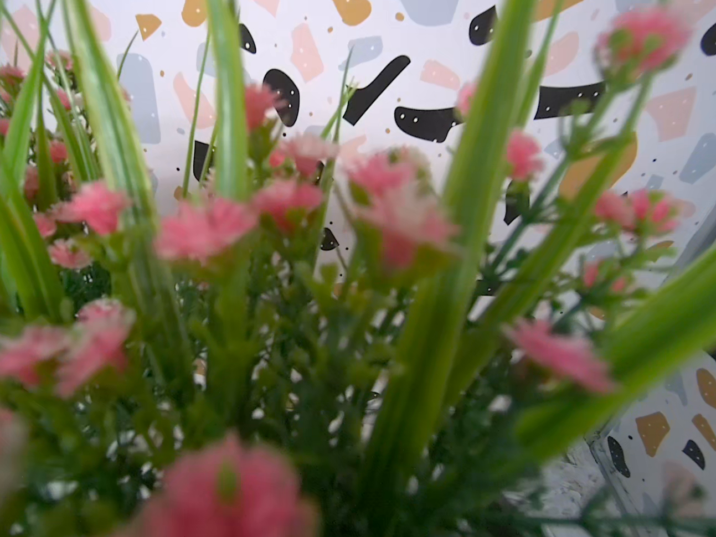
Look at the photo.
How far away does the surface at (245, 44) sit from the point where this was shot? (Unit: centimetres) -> 28.9 centimetres
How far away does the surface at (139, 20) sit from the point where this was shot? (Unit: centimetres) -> 27.3 centimetres
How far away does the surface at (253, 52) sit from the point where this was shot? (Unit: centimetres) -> 29.4 centimetres
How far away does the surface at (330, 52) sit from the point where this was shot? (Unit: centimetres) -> 30.0 centimetres
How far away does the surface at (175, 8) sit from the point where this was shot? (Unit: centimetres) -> 27.3 centimetres
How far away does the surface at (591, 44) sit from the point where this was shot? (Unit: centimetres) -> 31.4 centimetres
